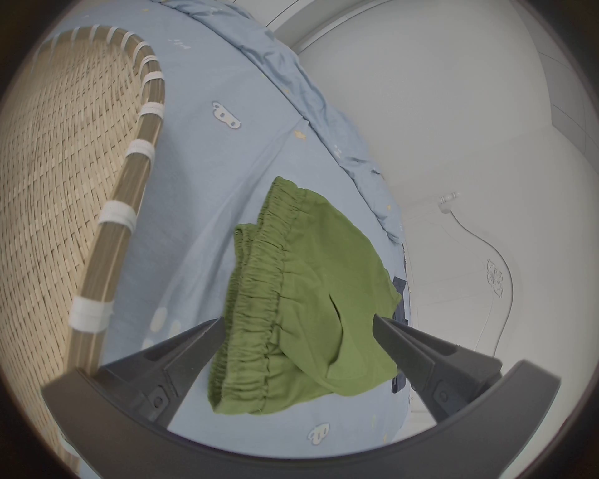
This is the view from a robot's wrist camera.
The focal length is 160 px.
The distance from the camera to the surface at 211,114 is 156 mm.
The distance from the camera to the surface at 285,135 is 274 mm.
The distance from the camera to the surface at 273,185 is 148 mm.
The distance from the camera to the surface at 162,149 is 106 mm.
